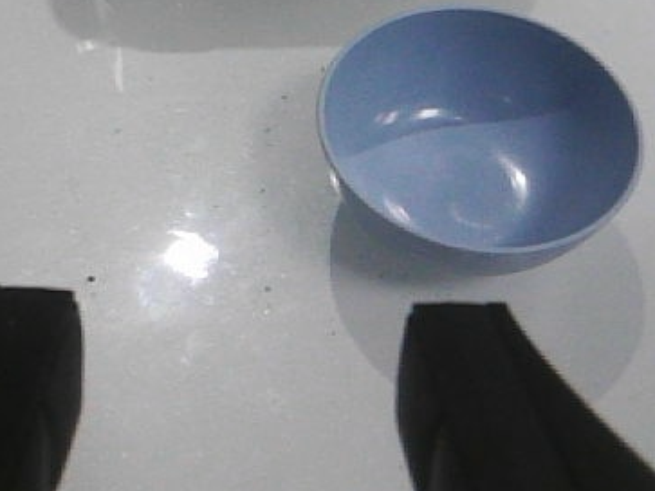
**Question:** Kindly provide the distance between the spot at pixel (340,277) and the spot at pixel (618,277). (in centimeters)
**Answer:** 12.2 cm

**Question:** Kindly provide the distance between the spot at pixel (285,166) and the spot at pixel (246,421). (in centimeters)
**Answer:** 12.7 cm

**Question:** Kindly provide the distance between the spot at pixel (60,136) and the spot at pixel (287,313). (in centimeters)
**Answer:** 14.8 cm

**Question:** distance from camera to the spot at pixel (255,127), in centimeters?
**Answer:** 43.8 cm

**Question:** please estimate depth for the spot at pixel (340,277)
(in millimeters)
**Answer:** 396 mm

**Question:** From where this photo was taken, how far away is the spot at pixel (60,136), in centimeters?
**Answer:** 42.7 cm

